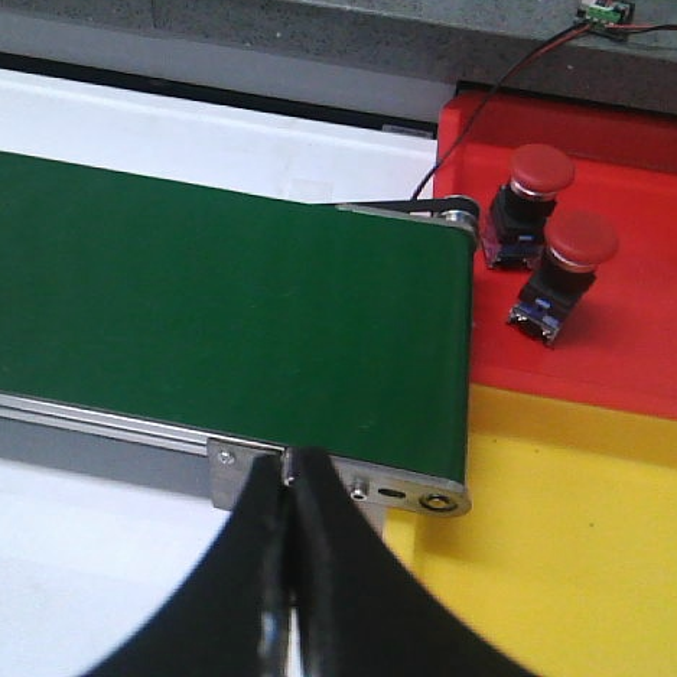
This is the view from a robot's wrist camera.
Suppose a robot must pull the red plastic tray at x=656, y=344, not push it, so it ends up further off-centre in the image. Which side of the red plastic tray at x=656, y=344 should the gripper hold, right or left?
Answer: right
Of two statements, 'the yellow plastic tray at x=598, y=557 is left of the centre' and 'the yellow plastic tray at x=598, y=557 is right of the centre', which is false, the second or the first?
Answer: the first
